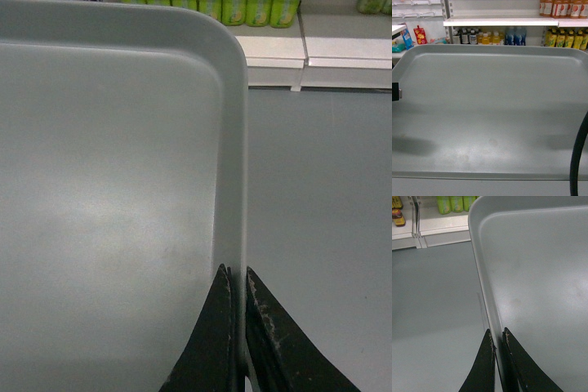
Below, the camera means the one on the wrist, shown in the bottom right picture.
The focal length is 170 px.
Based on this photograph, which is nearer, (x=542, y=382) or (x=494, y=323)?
(x=542, y=382)

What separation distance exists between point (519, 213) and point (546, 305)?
0.288 ft

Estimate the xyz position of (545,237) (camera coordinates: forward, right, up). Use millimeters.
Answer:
(143, 47, 48)

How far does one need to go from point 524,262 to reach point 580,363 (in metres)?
0.077

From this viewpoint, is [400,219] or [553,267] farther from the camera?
[400,219]

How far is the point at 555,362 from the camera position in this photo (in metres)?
0.098

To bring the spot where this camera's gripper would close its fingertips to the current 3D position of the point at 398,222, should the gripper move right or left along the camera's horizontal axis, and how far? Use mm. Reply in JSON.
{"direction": "left", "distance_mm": 676}

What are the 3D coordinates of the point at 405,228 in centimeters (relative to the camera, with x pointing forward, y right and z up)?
(120.4, -63.0, 49.2)

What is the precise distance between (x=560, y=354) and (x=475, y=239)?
0.099 meters

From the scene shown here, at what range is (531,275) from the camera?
12.4cm

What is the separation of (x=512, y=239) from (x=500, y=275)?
0.037 m

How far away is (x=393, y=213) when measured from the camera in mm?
1129

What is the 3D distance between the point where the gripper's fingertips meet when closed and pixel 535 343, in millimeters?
26

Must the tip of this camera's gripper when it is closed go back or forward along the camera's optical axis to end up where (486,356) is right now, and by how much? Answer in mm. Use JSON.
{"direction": "back", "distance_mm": 26}

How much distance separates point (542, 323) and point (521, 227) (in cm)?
8.6

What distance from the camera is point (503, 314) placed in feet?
0.352

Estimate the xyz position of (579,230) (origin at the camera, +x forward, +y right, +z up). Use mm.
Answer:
(149, 78, 56)

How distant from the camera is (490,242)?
0.133m

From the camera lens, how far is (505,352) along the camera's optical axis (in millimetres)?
86

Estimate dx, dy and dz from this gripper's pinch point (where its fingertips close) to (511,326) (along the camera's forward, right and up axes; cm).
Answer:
(0.4, 1.0, 0.4)

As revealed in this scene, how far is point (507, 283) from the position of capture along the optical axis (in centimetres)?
11.9

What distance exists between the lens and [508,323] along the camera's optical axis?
4.13 inches

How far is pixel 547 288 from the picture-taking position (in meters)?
0.121

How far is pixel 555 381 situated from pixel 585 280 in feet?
0.248

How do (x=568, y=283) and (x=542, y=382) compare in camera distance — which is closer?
(x=542, y=382)

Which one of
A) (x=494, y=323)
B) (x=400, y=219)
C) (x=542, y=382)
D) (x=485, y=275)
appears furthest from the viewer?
(x=400, y=219)

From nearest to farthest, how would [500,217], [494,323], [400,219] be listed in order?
[494,323]
[500,217]
[400,219]
